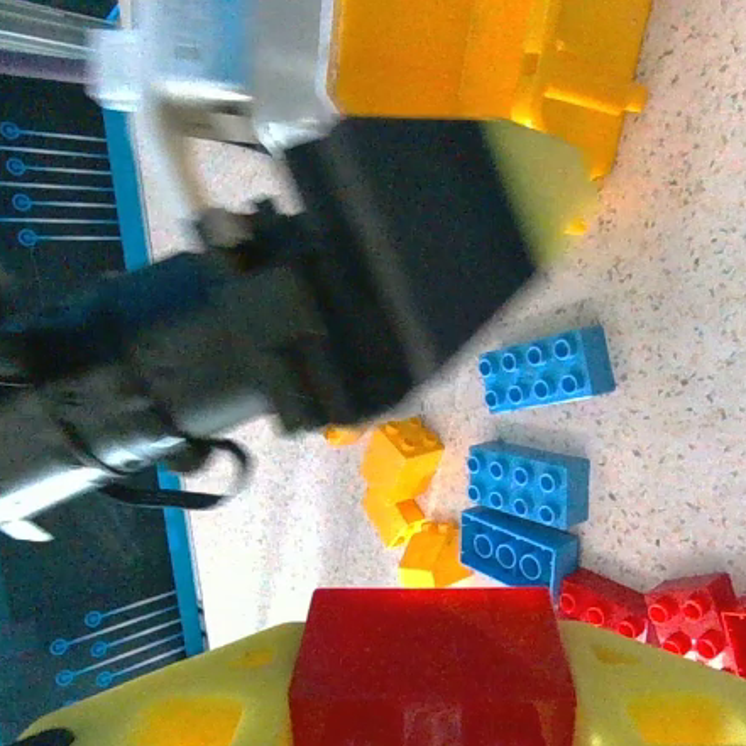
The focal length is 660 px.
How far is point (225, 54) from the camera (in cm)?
17.7
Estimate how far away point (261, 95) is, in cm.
18.3
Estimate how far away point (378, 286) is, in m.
0.14
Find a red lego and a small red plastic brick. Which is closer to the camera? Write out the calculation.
Red lego: at (433, 696), depth ≈ 7.2 cm
Small red plastic brick: at (596, 599), depth ≈ 31.1 cm
Comparison: 7.2 < 31.1
Closer: red lego
